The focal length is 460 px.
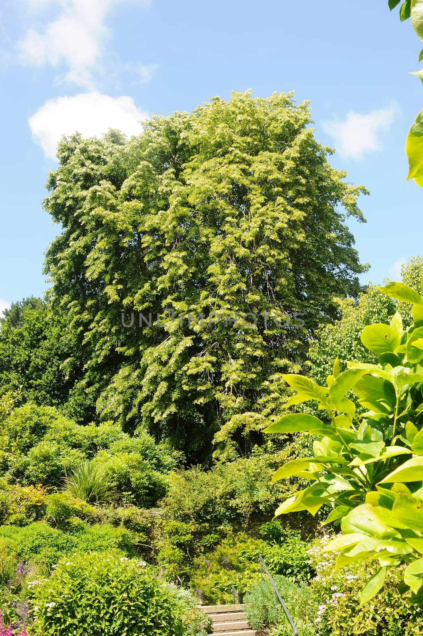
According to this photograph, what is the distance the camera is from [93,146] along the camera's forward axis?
54.2 ft

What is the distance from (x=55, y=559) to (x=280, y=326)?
28.0 ft

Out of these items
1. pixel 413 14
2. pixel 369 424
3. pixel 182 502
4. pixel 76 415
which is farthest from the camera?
pixel 76 415

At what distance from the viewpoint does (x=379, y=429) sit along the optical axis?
3.01 feet

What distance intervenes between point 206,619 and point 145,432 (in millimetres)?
6283

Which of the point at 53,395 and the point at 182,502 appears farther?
the point at 53,395

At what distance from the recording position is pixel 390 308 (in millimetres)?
9828

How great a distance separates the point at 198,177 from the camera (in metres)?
14.0

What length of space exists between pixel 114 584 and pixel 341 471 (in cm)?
606

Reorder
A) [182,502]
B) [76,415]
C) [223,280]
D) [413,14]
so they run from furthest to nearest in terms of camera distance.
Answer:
[76,415], [223,280], [182,502], [413,14]

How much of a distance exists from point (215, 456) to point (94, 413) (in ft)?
18.9

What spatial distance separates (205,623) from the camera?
7.52 metres

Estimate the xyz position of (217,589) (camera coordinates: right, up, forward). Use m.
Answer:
(0.12, -5.51, 9.27)

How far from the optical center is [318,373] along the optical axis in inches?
429

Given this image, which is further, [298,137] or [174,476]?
[298,137]

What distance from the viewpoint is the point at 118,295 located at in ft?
51.7

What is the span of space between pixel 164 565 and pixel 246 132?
12649mm

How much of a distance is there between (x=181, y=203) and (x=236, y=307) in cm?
417

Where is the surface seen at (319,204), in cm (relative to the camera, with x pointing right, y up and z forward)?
(349, 367, 1480)

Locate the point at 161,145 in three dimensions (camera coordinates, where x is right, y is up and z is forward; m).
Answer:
(-1.72, 5.96, 15.75)

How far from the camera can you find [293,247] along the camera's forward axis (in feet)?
43.6

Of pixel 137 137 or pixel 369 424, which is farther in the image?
pixel 137 137

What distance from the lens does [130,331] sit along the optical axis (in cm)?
1558
